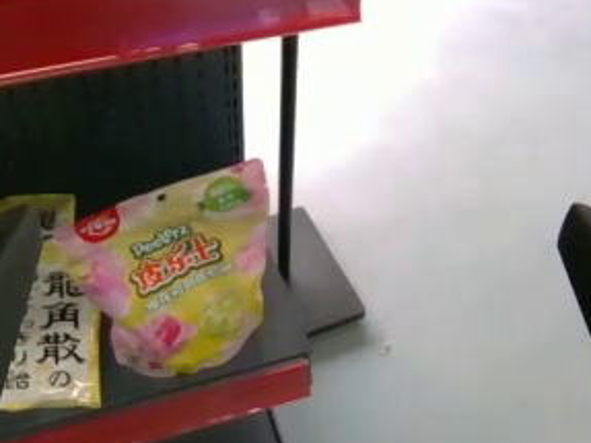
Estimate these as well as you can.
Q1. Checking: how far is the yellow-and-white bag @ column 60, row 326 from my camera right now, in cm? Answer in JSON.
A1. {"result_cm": 64.5}

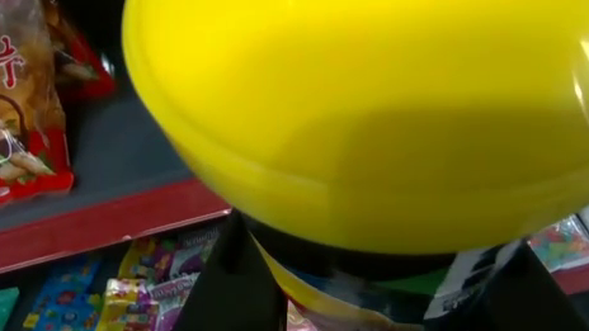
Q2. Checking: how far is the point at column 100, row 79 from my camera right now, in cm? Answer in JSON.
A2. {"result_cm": 48.7}

